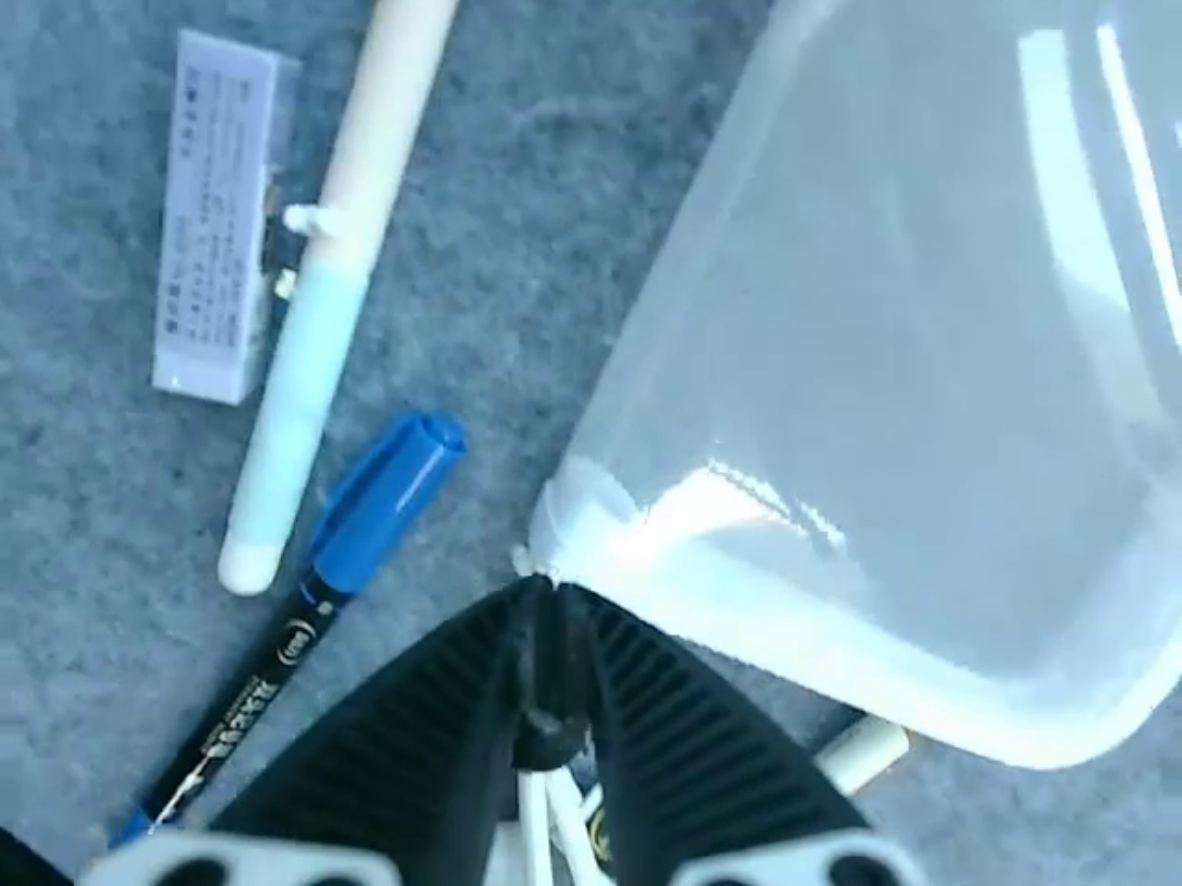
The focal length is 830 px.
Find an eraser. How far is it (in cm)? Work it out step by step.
Location: (213, 211)
Endpoints: (198, 396), (240, 44)
Size in pixels = √((240 - 198)² + (396 - 44)²) = 354 px
Physical size ≈ 6.0 cm
Depth = focal length × physical size / size in pixels = 830 × 6.0 / 354 = 14.1 cm
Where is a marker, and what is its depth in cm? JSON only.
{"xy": [316, 574], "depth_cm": 16.8}
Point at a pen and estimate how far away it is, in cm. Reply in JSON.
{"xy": [324, 305], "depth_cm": 15.1}
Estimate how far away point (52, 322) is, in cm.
16.1
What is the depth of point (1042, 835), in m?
0.198
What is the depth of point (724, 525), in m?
0.174
